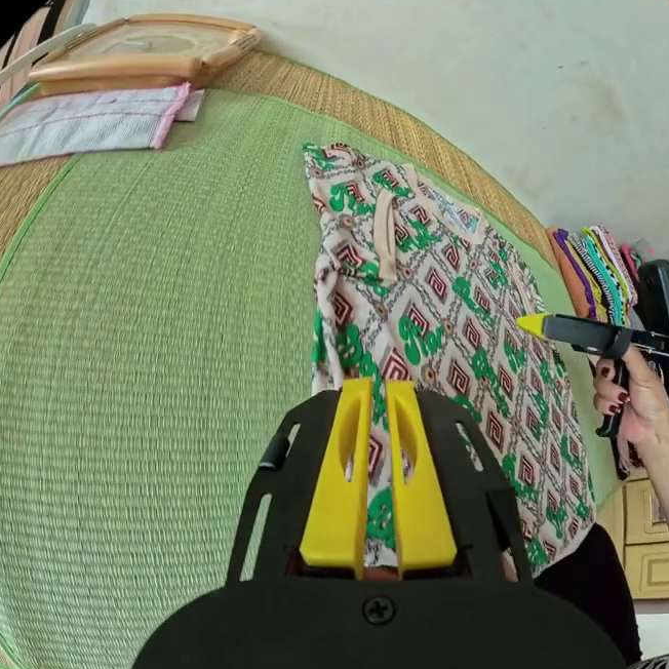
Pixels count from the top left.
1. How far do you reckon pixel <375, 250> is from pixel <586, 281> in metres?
Going straight from pixel <375, 250> to pixel <586, 281> covers 0.917 metres.
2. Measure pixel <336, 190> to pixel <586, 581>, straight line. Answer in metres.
Taking depth into account, pixel <336, 190> and pixel <586, 581> are 0.791 metres apart.
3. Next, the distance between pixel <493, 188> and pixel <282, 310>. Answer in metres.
As the crow flies, pixel <493, 188> to pixel <282, 310> is 0.856 metres.
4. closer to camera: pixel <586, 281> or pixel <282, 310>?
Comparing pixel <586, 281> and pixel <282, 310>, the smaller distance from the camera belongs to pixel <282, 310>.
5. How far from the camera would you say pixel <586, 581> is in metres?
The camera is separated from pixel <586, 581> by 0.257 metres.
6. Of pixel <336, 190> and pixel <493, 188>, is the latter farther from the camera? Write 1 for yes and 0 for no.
1
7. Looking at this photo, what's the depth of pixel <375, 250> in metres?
In camera coordinates, pixel <375, 250> has a depth of 0.358 metres.
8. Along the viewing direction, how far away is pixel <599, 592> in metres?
The range from the camera to pixel <599, 592> is 0.225 metres.
